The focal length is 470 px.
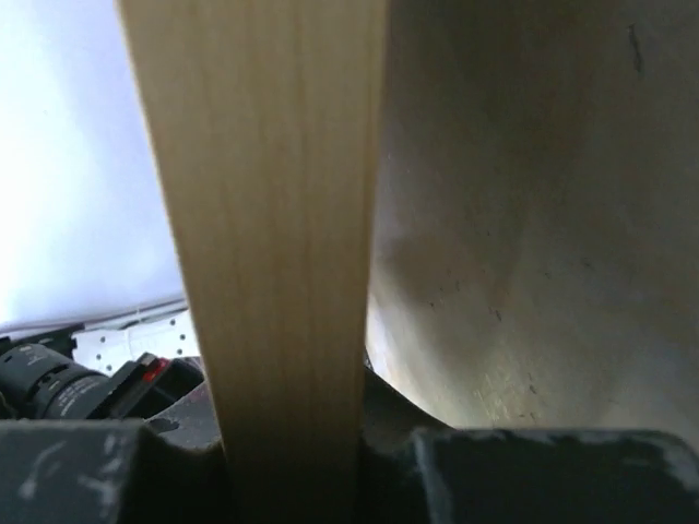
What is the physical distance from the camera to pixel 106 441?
0.106 ft

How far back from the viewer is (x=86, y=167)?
0.689m

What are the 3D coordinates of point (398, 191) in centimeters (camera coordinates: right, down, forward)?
(1.9, -2.8, 19.1)

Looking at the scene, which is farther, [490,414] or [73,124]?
[73,124]

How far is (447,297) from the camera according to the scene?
17.2 centimetres

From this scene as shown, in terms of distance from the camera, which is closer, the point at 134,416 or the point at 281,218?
the point at 281,218

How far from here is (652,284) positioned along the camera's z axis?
7.8 centimetres

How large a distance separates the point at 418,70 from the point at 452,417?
0.143m

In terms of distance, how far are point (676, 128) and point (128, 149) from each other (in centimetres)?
75.4

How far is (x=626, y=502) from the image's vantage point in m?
0.033

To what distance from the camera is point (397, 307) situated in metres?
0.253

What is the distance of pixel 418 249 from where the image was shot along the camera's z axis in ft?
0.617

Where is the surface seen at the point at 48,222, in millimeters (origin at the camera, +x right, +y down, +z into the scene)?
(-480, -64, 714)

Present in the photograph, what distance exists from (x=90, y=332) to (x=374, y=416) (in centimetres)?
60.2

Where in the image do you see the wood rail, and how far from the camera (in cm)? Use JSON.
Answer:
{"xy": [265, 219], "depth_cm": 4.0}

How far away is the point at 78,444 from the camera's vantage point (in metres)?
0.032

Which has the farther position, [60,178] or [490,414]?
[60,178]

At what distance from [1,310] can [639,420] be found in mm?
934
